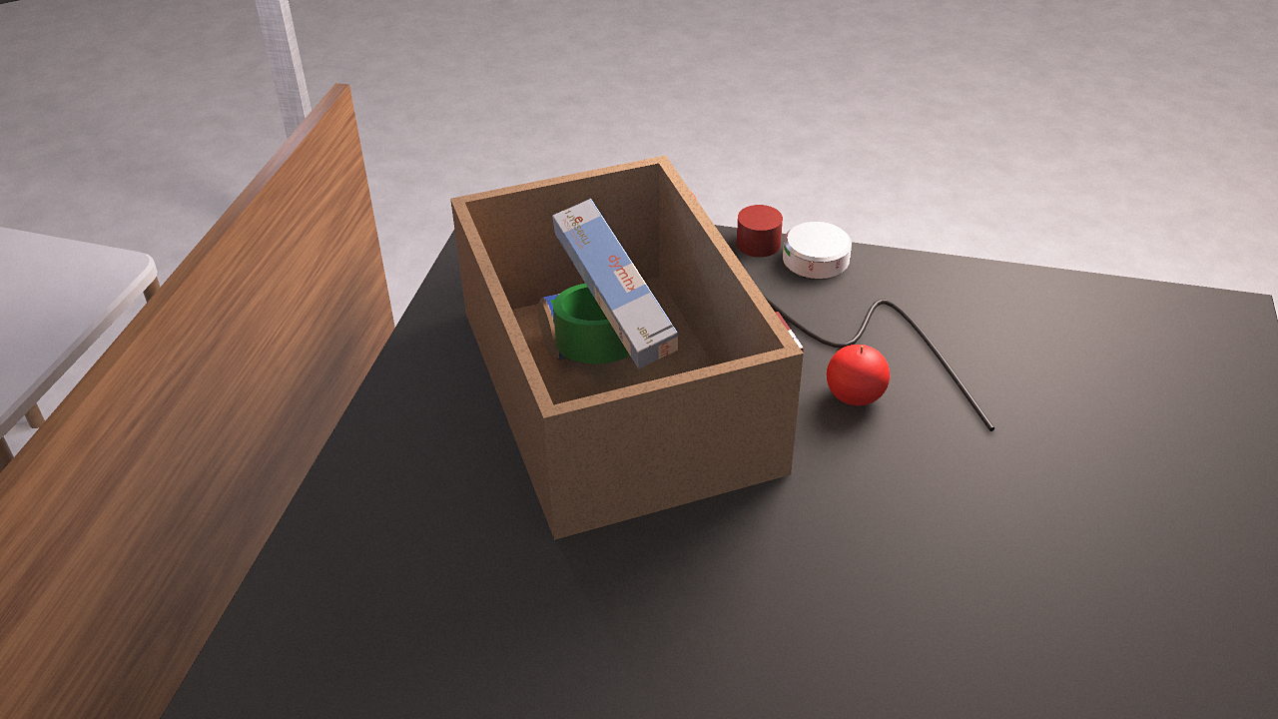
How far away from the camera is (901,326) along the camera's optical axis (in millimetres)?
1466

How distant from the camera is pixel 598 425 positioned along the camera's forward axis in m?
1.140

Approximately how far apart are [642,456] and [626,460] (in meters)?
0.016

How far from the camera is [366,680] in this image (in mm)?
1101

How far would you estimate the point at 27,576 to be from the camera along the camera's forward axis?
3.703 ft

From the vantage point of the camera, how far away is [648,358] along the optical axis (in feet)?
4.072

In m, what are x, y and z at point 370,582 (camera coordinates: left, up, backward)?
(0.261, -0.217, -1.184)

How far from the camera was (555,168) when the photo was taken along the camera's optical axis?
2.992 meters

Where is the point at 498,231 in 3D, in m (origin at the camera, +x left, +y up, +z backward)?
(0.163, 0.149, -1.413)

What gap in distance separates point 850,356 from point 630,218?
0.322 metres

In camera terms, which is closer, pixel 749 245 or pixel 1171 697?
pixel 1171 697

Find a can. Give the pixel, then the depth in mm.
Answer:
(817, 250), 1524 mm

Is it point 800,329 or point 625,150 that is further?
point 625,150

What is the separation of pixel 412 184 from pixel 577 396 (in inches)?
67.23

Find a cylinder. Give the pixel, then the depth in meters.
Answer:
[759,231], 1.546 meters

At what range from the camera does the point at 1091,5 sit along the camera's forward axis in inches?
142.78

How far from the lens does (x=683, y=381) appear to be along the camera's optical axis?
1.144 metres

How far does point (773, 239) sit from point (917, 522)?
47.0cm

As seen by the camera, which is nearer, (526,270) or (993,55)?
(526,270)
